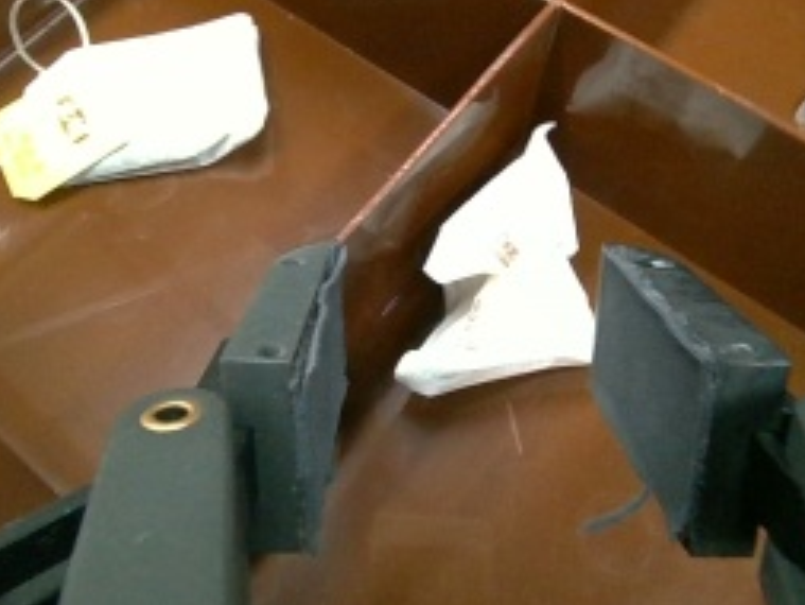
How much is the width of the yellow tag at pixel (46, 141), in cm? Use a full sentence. A gripper closing on the yellow tag at pixel (46, 141) needs an opening of about 2.3 cm.
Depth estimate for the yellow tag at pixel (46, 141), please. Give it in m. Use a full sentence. Along the camera's viewing axis, the yellow tag at pixel (46, 141) is 0.161 m out.
